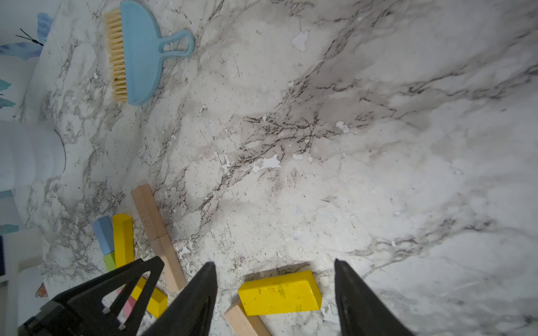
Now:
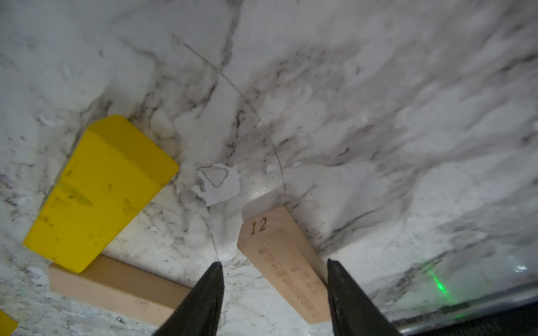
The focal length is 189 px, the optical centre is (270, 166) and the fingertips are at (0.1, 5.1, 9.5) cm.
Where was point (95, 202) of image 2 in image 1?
[287, 298]
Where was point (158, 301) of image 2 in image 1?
out of view
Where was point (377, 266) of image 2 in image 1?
out of view
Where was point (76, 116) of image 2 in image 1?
[292, 260]
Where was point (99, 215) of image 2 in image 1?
[283, 302]
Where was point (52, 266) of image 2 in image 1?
[239, 306]
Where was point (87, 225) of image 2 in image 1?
[274, 302]
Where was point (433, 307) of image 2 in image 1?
out of view
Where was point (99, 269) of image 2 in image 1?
[254, 321]
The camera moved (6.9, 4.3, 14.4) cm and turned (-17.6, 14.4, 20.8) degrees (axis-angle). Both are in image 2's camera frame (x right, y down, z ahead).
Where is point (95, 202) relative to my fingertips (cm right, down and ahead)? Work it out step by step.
In image 1: (287, 298)
Lens distortion: small
With the camera's turn undone = (287, 298) rotated by (17.6, -14.4, -20.8) degrees = (270, 220)
Disparity in x = 270 - 95 = 175 px
Pixels from centre = 270 - 270 = 0 px
Depth = (focal length * move right - pixels from centre * move ahead) / disparity = (189 * 6.9 - 0 * 14.4) / 175 = (1304.1 - 0) / 175 = 1304.1 / 175 = 7.5 cm
Right of the camera = (x - centre x) * depth / focal length = (95 - 270) * 7.5 / 189 = -6.9 cm
Down from the camera = (y - centre y) * depth / focal length = (202 - 166) * 7.5 / 189 = 1.4 cm
Offset = (right, down, depth) - fingertips = (-6.9, 1.4, 7.5) - (0.1, 5.1, 9.5) = (-7.0, -3.7, -2.0) cm
Between the fingers? no
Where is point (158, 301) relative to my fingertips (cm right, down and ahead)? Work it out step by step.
In image 1: out of view, so can't triangulate
Estimated depth ≈ 11.7 cm
Right of the camera ≈ -7.0 cm
Down from the camera ≈ 7.8 cm
Offset = (right, down, depth) - fingertips = (-7.0, 7.8, 11.7) - (0.1, 5.1, 9.5) = (-7.1, 2.7, 2.2) cm
Between the fingers? no
